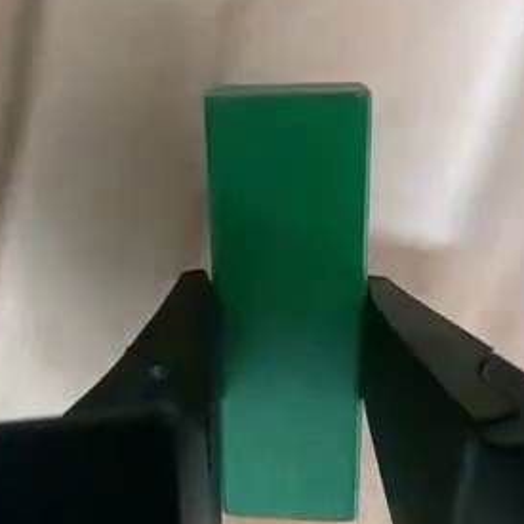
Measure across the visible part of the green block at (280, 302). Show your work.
Actual size ≈ 2.2 cm
Edges: (221, 302), (364, 302)
Apparent size = 364 − 221 = 143 px
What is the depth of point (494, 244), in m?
0.131
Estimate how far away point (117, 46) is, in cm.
10.5
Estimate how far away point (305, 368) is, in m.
0.096
